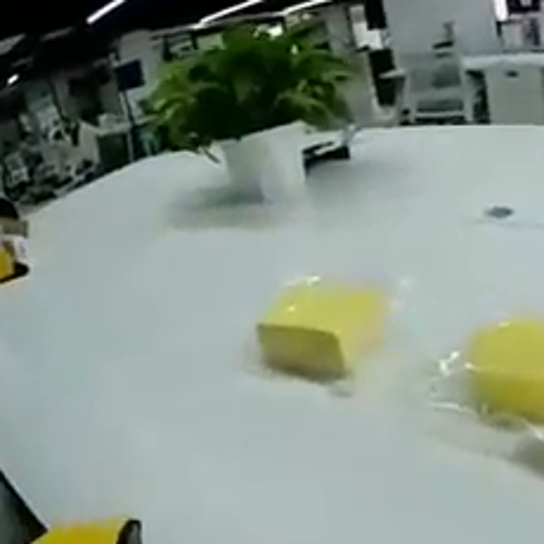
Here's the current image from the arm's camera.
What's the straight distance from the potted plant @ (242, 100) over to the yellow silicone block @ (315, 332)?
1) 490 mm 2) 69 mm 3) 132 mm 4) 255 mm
1
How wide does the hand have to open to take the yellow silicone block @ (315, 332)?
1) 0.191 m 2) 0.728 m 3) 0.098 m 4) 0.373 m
3
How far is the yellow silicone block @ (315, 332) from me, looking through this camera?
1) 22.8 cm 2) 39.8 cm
2
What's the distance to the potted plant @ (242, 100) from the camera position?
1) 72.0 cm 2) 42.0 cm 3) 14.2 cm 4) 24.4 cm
1
